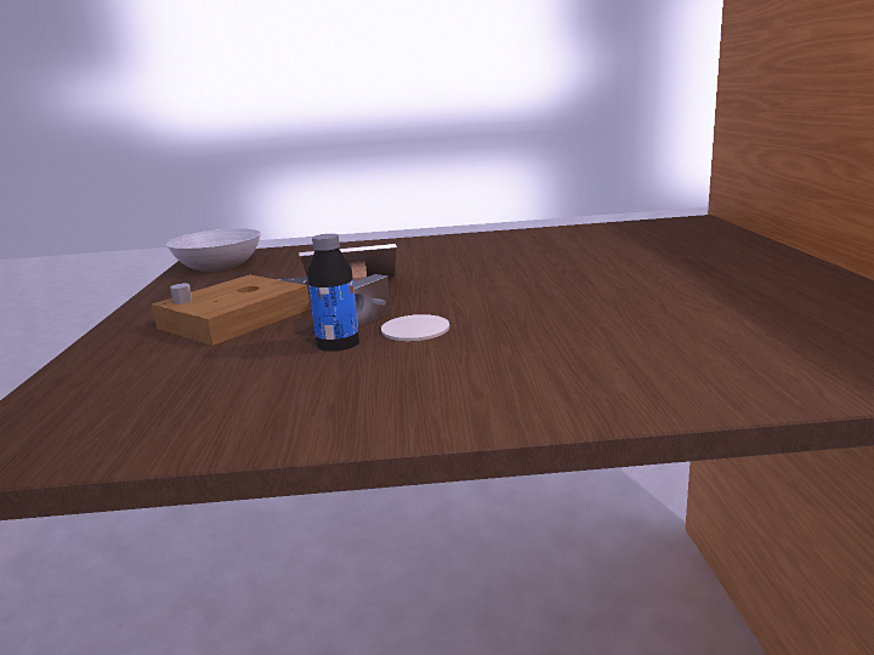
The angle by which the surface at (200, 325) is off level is 90 degrees.
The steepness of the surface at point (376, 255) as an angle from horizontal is 33 degrees.
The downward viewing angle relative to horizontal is 20 degrees.
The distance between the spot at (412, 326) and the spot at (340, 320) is 101 millimetres.
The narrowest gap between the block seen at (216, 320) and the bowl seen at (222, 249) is 157 millimetres.
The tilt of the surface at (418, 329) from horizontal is 0 degrees.
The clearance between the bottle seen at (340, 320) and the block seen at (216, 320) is 109 millimetres.
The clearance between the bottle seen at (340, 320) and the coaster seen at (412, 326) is 30 millimetres.
